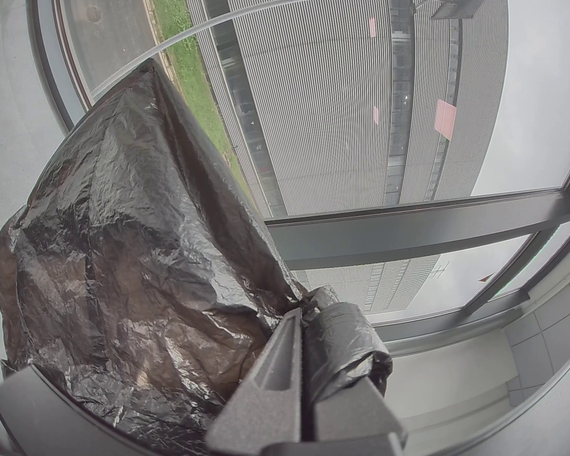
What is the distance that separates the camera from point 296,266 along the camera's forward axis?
59.5cm

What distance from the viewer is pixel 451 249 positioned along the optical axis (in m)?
0.464

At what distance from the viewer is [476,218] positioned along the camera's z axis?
1.577 ft

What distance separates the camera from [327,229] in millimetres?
613

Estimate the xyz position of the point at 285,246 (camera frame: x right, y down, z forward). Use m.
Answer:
(0.000, 0.058, 0.610)

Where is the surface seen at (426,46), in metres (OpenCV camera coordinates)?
(0.461, -0.595, 0.389)

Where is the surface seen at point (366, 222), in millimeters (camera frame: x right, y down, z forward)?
(266, -15, 610)

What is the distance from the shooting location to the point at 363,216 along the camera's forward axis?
2.062 ft

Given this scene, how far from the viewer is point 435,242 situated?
480 millimetres

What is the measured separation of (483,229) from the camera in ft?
1.427

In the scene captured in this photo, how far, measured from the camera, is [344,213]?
25.59 inches

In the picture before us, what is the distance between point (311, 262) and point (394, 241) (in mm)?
263

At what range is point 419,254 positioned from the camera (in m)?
0.503
